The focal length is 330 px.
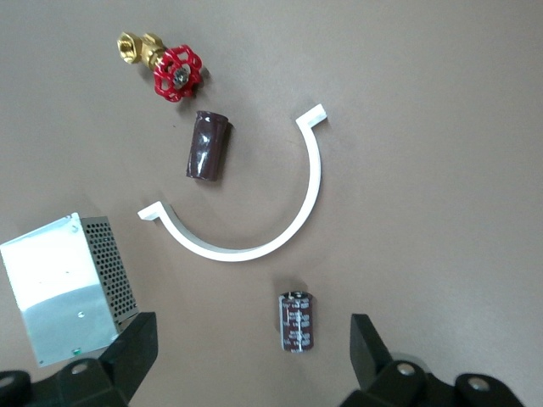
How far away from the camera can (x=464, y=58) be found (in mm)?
278

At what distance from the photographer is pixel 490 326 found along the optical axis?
28.0cm

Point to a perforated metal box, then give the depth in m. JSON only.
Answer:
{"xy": [67, 284], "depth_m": 0.314}

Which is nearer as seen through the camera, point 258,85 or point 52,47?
point 258,85

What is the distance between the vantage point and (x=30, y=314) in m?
0.323

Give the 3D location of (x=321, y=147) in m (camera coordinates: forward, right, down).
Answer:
(0.303, 0.043, -0.055)

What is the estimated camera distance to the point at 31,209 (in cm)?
36.4

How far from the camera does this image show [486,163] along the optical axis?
27.7 centimetres

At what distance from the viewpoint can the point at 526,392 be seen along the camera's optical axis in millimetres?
277

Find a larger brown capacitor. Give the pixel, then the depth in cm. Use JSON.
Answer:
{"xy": [208, 146], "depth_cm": 29.9}

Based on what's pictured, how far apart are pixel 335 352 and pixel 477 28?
31.0 cm

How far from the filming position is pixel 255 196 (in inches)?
12.44

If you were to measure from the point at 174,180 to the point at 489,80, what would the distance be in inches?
11.75

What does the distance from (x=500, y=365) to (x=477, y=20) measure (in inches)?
11.61

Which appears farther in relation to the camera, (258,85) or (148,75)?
(148,75)

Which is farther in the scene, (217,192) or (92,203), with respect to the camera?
(92,203)

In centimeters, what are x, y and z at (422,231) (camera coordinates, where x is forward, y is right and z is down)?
(28.8, 13.1, 2.1)

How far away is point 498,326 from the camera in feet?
0.916

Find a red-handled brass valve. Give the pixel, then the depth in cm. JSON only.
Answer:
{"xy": [173, 69], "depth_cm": 28.2}

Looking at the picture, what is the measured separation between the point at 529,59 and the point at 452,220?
0.145 metres
